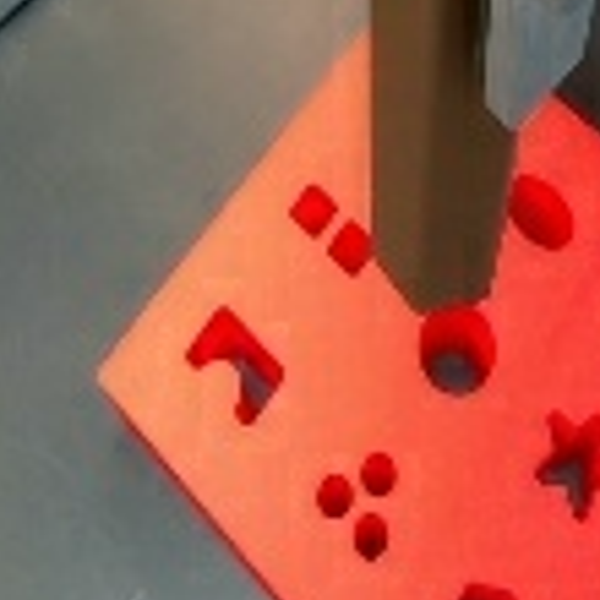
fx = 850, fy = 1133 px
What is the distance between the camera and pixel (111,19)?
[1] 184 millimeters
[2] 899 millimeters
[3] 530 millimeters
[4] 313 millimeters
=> 3
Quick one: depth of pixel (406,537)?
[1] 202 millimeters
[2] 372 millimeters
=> 2
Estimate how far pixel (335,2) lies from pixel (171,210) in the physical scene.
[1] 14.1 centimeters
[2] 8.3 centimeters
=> 1
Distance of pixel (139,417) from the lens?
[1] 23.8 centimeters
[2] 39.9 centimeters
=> 2
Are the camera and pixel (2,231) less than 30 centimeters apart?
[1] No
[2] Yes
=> 1
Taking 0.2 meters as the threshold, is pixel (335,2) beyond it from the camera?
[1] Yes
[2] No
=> 1
